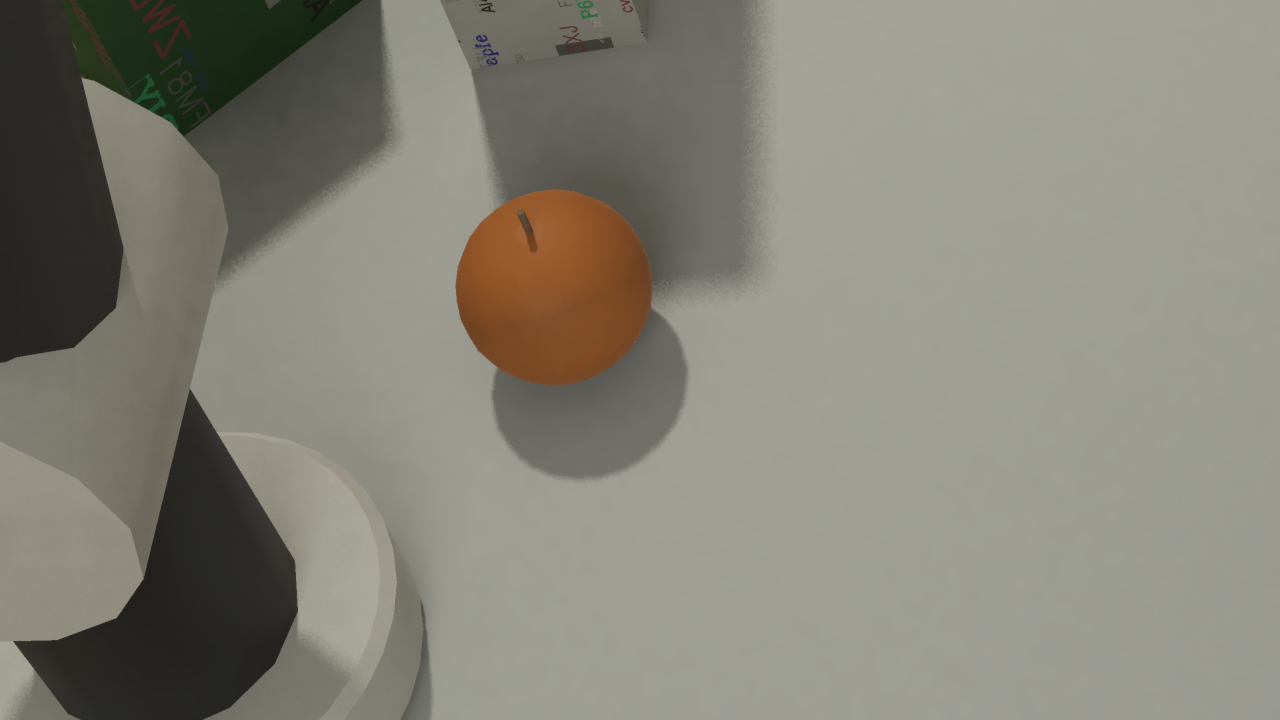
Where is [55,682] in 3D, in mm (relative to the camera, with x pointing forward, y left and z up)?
(989, 173, -96)

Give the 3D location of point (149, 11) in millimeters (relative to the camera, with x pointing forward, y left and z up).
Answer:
(1151, 169, 120)

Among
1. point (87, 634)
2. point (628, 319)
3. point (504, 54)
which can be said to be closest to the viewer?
point (87, 634)

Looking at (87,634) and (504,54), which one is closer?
(87,634)

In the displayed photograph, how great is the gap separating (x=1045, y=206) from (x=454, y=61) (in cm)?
23.0

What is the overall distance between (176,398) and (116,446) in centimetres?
4.2

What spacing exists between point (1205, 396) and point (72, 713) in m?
0.36

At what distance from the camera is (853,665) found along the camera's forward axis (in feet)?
3.25

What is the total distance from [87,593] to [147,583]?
0.152ft

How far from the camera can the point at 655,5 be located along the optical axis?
1174 mm

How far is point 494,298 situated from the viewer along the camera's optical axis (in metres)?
1.04

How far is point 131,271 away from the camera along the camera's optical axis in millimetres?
889

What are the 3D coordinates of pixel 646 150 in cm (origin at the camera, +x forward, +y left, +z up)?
(113.4, -0.2, 7.1)

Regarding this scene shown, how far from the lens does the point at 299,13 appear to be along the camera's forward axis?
119.6 centimetres

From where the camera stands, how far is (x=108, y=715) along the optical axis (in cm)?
99.1

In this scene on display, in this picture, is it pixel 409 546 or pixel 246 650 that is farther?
pixel 409 546

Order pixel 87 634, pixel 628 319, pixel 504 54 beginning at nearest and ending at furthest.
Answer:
1. pixel 87 634
2. pixel 628 319
3. pixel 504 54

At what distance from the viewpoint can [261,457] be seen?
105.1cm

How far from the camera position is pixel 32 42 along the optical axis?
78.8 cm

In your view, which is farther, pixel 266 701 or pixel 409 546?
pixel 409 546

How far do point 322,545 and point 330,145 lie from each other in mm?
200

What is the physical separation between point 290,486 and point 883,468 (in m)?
0.18

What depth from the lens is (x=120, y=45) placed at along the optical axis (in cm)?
115.2
